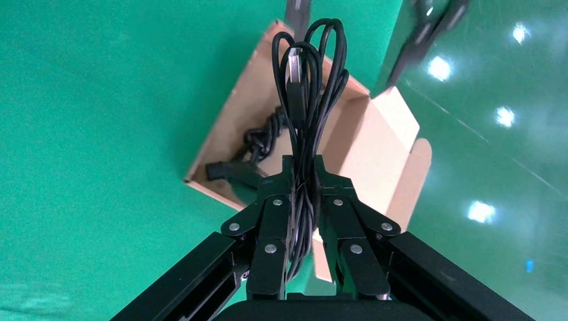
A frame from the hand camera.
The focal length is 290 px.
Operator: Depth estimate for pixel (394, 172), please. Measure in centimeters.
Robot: 50.3 centimeters
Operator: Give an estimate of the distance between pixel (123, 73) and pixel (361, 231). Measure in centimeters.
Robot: 34.5 centimeters
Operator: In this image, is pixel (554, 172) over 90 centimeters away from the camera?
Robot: Yes
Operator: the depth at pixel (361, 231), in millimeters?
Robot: 97 millimeters
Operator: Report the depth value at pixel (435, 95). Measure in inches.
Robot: 57.4 inches
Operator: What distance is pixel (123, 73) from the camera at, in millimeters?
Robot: 337 millimeters
